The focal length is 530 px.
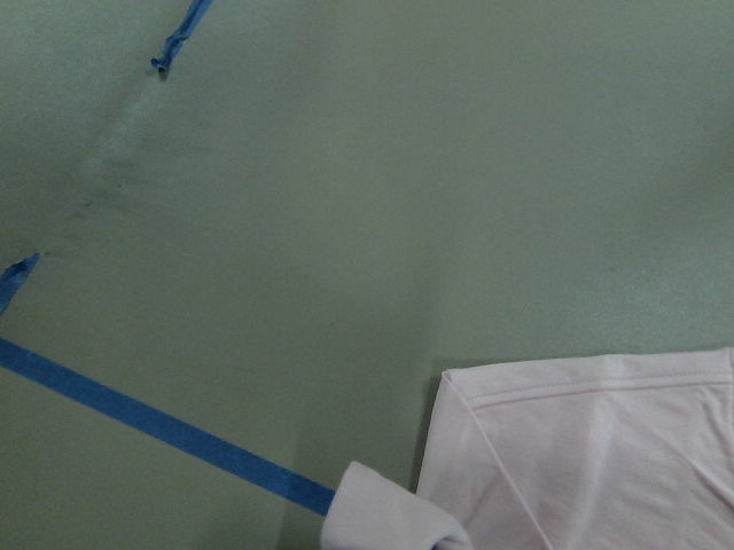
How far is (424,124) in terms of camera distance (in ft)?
0.882

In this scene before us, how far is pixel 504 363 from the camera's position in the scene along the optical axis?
23.3cm

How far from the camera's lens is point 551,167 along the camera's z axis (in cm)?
26.6

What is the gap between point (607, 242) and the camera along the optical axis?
25.6cm

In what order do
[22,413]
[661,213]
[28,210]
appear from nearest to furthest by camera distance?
[22,413], [28,210], [661,213]

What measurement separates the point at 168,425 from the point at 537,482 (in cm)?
15.3

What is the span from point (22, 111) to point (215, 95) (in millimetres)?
92

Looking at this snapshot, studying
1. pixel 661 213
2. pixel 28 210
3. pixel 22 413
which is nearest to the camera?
pixel 22 413

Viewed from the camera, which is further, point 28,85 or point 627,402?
point 28,85

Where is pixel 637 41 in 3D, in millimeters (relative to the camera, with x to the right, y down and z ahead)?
(149, -131, 294)

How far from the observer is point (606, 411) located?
0.752ft

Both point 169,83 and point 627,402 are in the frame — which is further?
point 169,83

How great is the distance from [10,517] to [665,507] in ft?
0.851

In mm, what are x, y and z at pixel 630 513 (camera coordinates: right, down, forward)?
(106, 96, 215)

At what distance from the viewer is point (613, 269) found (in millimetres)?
251

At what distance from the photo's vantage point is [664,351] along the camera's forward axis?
241mm

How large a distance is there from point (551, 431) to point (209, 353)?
149mm

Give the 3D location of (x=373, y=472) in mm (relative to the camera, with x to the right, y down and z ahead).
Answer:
(2, 72, 199)

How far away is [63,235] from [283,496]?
151 mm

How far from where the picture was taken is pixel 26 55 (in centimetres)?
26.7

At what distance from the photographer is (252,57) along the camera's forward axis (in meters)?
0.274

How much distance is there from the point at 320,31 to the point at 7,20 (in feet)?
0.529

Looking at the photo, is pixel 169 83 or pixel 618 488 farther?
pixel 169 83
